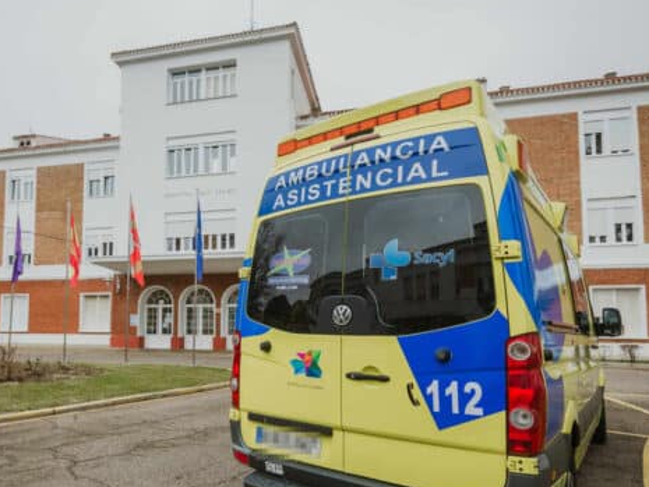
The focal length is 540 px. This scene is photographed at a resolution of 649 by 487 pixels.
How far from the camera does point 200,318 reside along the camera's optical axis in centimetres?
2536

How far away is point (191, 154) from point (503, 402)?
24.9m

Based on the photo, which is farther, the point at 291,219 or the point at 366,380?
the point at 291,219

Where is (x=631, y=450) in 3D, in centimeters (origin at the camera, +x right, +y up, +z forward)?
(344, -233, 640)

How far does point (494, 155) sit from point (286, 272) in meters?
1.48

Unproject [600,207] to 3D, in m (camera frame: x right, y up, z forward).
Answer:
(11.42, 1.51, 23.52)

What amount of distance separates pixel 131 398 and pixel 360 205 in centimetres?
764

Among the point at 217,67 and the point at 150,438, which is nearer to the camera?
the point at 150,438

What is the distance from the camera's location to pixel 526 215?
122 inches

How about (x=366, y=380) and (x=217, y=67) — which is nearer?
(x=366, y=380)

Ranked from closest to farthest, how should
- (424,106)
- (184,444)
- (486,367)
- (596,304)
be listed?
1. (486,367)
2. (424,106)
3. (184,444)
4. (596,304)

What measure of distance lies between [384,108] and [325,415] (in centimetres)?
198

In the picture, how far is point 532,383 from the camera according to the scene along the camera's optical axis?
2688 mm

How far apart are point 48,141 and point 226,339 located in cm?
2146

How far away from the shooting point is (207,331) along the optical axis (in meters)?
25.4

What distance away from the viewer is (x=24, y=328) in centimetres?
2817

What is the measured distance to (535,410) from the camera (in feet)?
8.78

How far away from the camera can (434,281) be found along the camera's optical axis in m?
2.96

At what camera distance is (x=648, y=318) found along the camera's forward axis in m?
22.3

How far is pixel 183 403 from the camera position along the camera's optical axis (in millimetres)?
9319

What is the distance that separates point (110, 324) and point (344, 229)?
84.7 feet

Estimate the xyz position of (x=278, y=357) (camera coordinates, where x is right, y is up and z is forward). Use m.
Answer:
(-0.31, -0.75, 3.52)

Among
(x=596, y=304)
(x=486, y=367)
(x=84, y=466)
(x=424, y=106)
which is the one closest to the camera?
(x=486, y=367)
